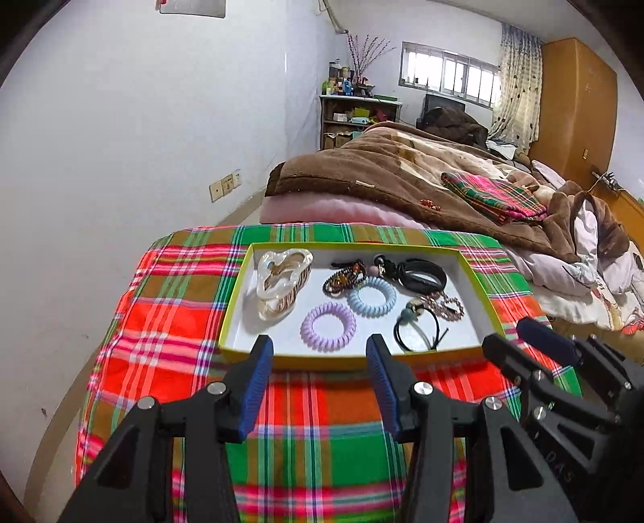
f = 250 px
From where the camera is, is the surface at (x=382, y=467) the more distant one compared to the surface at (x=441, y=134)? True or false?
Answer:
False
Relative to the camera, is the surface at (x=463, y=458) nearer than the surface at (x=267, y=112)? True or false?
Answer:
True
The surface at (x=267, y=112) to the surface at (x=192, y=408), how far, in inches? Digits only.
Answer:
63.9
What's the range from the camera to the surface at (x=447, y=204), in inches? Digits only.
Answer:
22.3
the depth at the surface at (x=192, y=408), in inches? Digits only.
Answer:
2.6
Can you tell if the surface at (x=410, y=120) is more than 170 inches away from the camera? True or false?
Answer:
False
